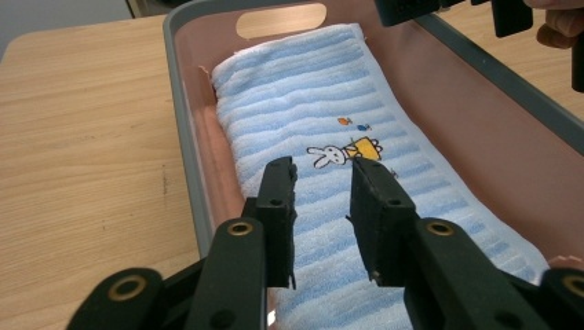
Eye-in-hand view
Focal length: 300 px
lens-to-point <194, 271> distance	69 mm
point <303, 21> distance from viewpoint	278 mm
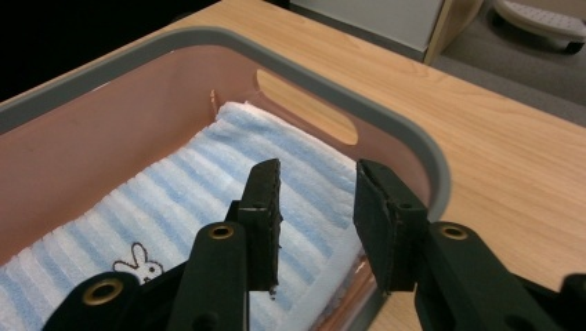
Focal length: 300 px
lens-to-point <219, 106> distance	235 mm
point <543, 43> distance from viewpoint	1353 mm
